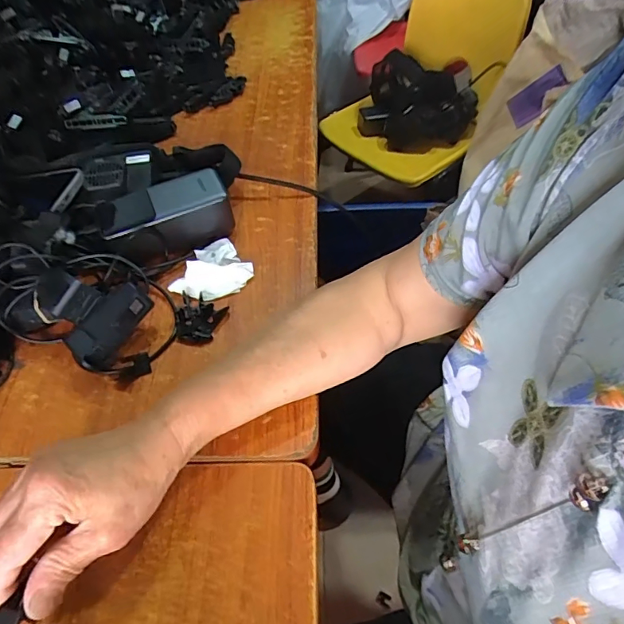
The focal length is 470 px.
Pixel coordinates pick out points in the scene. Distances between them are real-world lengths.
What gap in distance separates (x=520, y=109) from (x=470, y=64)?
480mm

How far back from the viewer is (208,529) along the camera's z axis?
0.33 meters

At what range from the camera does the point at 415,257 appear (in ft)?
1.21

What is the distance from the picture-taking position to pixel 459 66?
1228 mm

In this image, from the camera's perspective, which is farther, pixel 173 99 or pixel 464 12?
pixel 464 12

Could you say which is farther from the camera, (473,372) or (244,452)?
(244,452)

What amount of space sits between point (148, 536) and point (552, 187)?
334 mm

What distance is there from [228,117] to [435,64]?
0.76 meters

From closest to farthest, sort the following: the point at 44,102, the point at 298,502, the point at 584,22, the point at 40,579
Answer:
the point at 40,579 < the point at 298,502 < the point at 44,102 < the point at 584,22

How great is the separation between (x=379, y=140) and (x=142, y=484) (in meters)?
1.09

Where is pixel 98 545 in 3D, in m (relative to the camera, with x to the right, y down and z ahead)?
(-0.128, 0.139, 0.279)

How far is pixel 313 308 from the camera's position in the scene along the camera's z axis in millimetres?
372

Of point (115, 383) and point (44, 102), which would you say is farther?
point (44, 102)

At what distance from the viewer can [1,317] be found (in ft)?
1.33

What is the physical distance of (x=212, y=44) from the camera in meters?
0.80

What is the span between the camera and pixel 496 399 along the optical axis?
10.71 inches

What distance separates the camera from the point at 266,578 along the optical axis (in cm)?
30.7

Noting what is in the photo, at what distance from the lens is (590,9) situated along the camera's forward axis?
0.78m

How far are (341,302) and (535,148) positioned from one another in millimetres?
172

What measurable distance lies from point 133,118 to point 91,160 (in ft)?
0.53

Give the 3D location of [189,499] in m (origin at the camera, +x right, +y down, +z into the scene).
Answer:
(-0.088, 0.135, 0.338)

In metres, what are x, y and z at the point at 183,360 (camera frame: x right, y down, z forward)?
(-0.113, 0.043, 0.412)

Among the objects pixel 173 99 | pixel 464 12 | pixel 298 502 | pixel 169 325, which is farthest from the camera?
pixel 464 12
